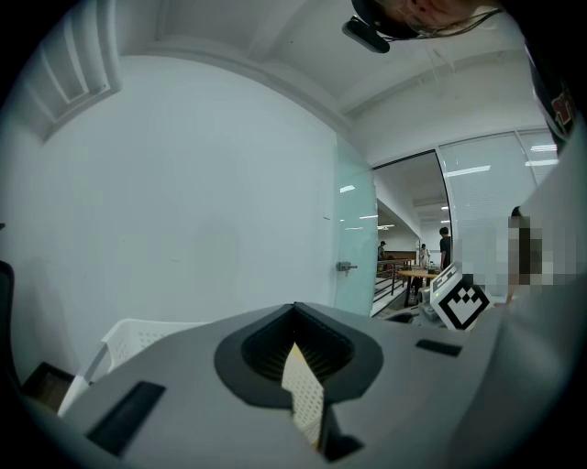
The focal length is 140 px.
<question>For this image, is the camera closer to pixel (415, 263) or not, when compared with pixel (234, 161)?
a. No
b. Yes</question>
<answer>a. No</answer>
<question>I need to know which is nearer the camera, pixel (309, 163) or pixel (236, 262).
a. pixel (309, 163)
b. pixel (236, 262)</question>
<answer>b. pixel (236, 262)</answer>
<question>How far does the camera sit from pixel (308, 272)?
a. 429.4 cm
b. 211.2 cm
c. 873.1 cm
d. 103.9 cm</question>
<answer>d. 103.9 cm</answer>
